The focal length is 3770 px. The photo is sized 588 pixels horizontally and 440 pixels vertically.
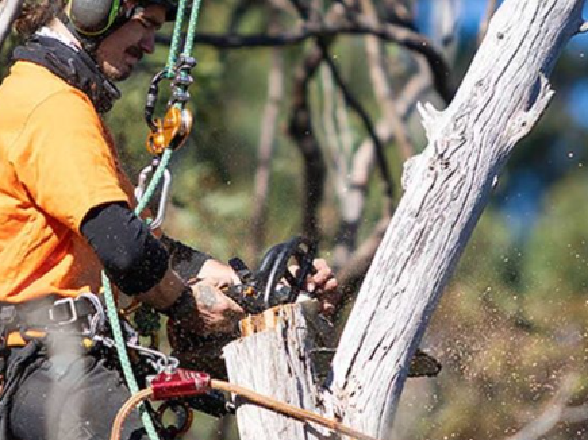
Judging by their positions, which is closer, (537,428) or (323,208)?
(537,428)

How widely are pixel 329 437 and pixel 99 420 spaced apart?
828 millimetres

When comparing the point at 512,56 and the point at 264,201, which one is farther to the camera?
the point at 264,201

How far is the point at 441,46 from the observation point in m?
18.3

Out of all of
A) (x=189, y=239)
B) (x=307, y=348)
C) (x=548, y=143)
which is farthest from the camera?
(x=548, y=143)

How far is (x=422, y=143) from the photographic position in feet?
72.7

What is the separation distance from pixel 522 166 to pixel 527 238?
33.3 ft

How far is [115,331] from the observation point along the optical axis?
8420 mm

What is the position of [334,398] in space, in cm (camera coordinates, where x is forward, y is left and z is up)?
(812, -9, -39)

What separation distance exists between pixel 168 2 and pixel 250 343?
1534mm

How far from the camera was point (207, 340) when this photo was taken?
9.25 meters

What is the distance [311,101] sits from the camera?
25.9 meters

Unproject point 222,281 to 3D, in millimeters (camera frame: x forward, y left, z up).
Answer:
(9131, 173, -149)

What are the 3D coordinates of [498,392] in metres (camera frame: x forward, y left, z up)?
(18.99, -1.02, -0.87)

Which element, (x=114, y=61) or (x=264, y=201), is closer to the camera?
(x=114, y=61)

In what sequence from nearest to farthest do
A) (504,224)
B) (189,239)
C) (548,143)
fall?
(189,239) < (504,224) < (548,143)

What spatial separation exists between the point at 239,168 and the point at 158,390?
15666 mm

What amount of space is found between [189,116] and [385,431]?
1125 millimetres

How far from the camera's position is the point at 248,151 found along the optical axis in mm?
25458

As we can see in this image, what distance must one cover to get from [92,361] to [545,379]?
8.72m

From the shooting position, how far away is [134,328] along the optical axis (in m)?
9.02

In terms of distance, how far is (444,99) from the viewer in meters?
17.2

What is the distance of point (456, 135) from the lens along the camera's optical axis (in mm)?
8235
